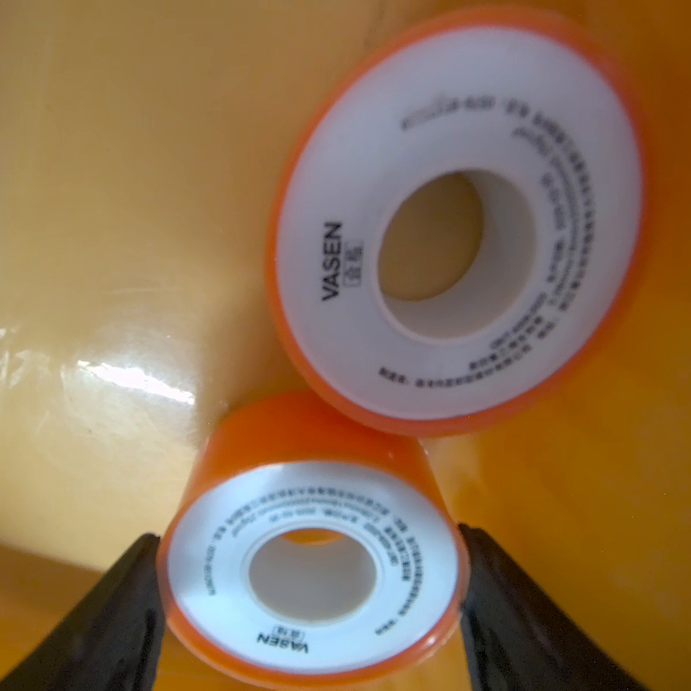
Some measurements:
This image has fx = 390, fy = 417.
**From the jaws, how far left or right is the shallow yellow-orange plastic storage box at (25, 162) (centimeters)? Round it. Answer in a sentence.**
The lateral shift required before the jaws line up with the shallow yellow-orange plastic storage box at (25, 162) is 6 cm to the left.

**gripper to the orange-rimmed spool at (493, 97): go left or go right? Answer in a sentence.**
To grasp the orange-rimmed spool at (493, 97), the jaws have to slide right.

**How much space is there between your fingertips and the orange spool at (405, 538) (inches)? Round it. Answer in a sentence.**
The orange spool at (405, 538) lies roughly 1 in from the fingertips.

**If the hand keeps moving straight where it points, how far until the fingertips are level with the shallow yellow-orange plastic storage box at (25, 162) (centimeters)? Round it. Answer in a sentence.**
The gripper's remaining advance to be level with the shallow yellow-orange plastic storage box at (25, 162) is 3 cm.

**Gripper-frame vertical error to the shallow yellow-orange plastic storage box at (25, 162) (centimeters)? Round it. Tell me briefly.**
It's 8 cm up.

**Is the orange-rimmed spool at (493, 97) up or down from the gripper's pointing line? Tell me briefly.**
Move up.

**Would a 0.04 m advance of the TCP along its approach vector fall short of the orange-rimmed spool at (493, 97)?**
no

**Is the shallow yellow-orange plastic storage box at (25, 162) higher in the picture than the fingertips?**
Yes.

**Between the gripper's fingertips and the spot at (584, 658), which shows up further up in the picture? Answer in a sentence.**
The gripper's fingertips are further up in the picture.

